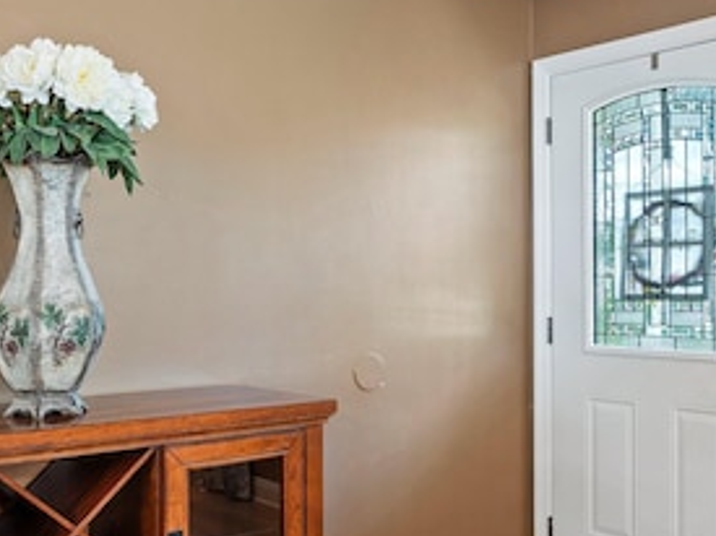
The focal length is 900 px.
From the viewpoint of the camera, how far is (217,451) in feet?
7.32

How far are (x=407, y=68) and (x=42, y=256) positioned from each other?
1.64 m

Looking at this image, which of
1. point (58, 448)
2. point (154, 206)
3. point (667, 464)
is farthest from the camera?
point (667, 464)

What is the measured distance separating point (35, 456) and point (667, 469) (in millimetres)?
2235

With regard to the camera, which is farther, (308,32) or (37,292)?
(308,32)

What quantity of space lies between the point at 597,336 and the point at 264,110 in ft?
5.03

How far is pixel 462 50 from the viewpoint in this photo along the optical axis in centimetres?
349

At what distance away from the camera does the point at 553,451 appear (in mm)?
3596

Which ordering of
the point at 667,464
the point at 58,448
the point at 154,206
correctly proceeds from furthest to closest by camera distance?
the point at 667,464
the point at 154,206
the point at 58,448

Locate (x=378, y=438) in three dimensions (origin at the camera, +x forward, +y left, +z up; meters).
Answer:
(3.18, -0.07, -0.61)

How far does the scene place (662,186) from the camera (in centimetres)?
325

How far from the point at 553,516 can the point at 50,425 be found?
2256 mm

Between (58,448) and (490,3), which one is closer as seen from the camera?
(58,448)

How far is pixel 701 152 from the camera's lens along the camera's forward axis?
314cm

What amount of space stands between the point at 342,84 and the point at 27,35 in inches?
41.5

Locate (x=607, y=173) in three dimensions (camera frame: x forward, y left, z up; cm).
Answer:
(343, -95, 35)

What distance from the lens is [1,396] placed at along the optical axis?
238cm

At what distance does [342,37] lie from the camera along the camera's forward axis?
10.3 feet

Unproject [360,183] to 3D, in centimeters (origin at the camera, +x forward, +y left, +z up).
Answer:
(316, -1, 29)

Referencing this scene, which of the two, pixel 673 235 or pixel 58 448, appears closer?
pixel 58 448

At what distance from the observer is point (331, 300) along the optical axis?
308 cm

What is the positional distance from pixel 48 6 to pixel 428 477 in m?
2.01

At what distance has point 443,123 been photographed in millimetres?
3417
